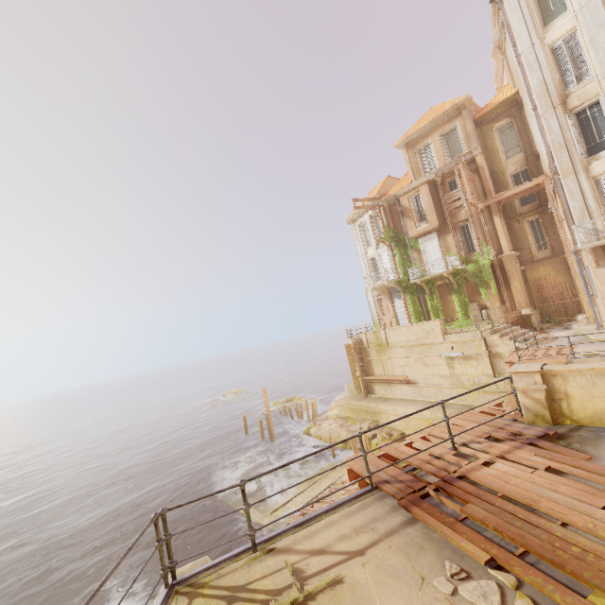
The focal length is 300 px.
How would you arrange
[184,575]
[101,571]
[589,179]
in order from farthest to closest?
[101,571] → [589,179] → [184,575]

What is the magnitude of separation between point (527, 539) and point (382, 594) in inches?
70.5

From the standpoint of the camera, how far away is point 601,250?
15523 millimetres

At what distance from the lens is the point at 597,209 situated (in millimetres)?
15703

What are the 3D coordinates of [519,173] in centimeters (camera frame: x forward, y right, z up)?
(2278, 1634, 972)

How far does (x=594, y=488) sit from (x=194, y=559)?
776 inches

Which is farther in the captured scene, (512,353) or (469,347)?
(469,347)

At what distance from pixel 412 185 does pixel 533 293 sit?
42.2 feet

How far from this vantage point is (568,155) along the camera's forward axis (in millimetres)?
16188

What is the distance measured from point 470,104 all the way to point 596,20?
355 inches

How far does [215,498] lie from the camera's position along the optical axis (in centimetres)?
2292

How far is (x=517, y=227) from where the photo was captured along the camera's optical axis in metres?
23.0

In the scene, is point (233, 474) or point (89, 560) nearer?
point (89, 560)

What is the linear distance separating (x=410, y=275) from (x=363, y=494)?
2299cm

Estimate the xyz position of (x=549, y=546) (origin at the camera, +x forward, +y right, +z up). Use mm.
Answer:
(3342, 2731, -2700)

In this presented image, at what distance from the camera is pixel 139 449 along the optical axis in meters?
42.0

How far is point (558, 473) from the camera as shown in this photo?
473 cm

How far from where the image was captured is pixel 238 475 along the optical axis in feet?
82.1

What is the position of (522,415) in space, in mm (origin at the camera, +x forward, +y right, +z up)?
(6812, 4950, -2544)

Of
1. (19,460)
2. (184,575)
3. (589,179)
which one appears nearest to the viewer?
(184,575)

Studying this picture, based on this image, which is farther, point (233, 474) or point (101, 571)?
point (233, 474)

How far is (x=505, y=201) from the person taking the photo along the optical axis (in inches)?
897

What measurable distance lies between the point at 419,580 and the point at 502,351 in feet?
58.2
